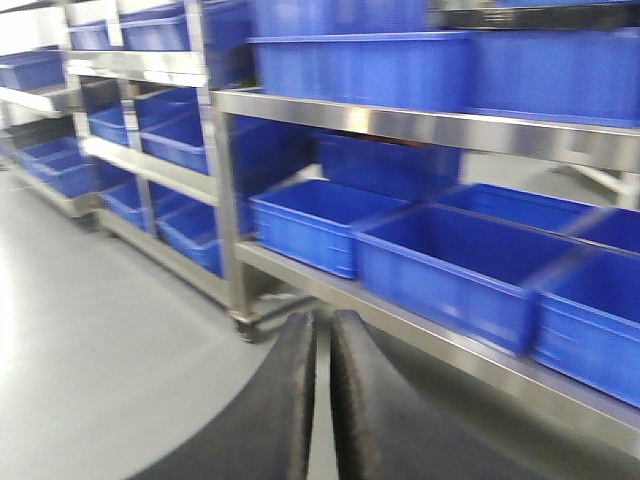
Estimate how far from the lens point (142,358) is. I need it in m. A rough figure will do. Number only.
1.72
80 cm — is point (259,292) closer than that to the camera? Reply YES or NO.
NO
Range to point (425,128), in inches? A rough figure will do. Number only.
39
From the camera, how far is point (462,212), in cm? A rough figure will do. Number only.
142
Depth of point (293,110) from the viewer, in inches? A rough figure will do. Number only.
50
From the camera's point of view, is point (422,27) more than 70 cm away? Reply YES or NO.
YES
